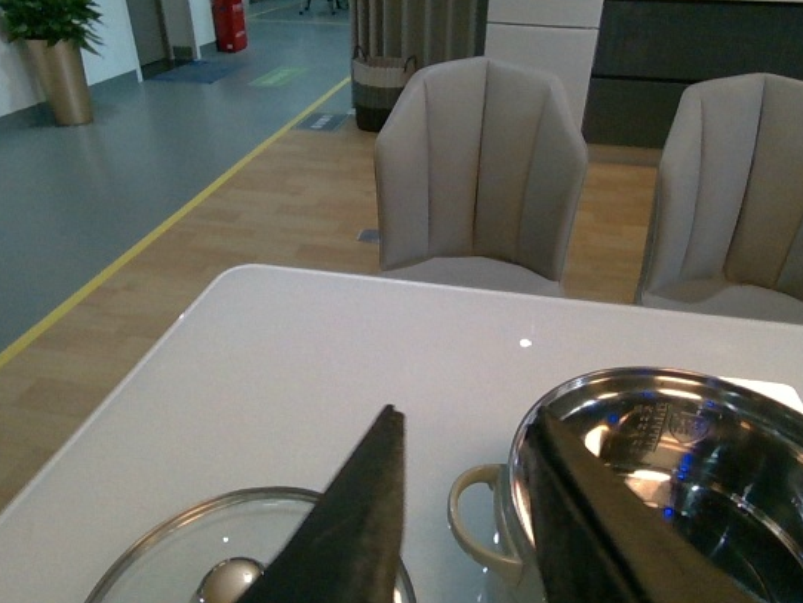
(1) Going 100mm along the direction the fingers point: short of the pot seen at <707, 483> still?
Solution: yes
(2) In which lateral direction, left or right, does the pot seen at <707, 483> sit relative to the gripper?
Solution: I'd say right.
